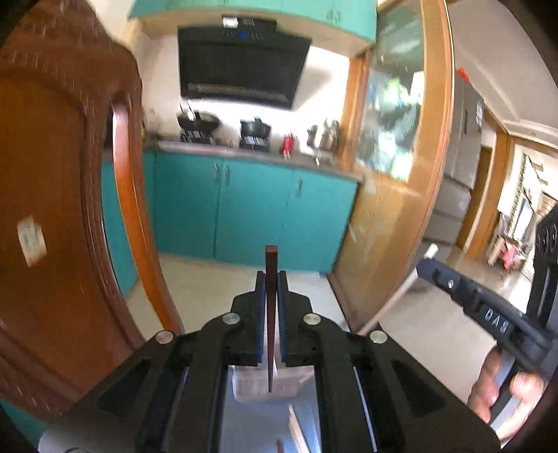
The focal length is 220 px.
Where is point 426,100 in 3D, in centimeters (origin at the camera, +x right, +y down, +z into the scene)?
(71.5, -57.7, 66.0)

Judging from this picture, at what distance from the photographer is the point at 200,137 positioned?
3.939 feet

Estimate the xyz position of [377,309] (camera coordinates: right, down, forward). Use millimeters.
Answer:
(539, 413, 929)

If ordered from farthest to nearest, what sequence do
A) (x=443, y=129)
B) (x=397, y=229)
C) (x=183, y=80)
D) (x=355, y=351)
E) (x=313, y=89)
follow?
1. (x=313, y=89)
2. (x=183, y=80)
3. (x=397, y=229)
4. (x=443, y=129)
5. (x=355, y=351)

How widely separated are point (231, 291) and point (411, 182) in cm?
112.4

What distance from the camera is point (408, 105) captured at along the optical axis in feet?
2.649

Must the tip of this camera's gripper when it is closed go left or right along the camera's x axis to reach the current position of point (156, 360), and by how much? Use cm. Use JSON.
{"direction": "left", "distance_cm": 4.0}

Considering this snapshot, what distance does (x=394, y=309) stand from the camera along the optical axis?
51.62 inches

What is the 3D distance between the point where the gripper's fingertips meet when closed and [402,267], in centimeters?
90.9

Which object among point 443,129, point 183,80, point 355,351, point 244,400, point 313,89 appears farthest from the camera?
point 313,89

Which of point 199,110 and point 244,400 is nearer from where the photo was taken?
point 244,400

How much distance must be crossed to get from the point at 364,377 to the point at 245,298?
0.214ft

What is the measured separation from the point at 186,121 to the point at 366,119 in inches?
46.23

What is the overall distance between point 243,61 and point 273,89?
299 millimetres

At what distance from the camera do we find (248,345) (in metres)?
0.071

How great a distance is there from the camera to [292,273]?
146.1cm

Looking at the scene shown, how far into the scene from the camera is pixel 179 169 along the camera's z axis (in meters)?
1.101

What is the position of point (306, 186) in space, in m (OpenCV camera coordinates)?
(0.215, -0.237, 1.226)

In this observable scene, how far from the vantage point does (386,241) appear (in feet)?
3.160

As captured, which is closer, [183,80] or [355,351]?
[355,351]

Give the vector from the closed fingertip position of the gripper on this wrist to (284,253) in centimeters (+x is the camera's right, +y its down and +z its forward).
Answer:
(9.8, 13.7, 125.7)

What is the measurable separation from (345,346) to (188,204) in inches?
48.67

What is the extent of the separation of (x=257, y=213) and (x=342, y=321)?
2.719 feet

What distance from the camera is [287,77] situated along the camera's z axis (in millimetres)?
1208

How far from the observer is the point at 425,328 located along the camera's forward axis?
3.721 ft

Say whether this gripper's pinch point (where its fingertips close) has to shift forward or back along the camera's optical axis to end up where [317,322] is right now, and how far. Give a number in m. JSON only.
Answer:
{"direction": "back", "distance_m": 0.051}

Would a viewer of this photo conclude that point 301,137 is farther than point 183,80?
Yes
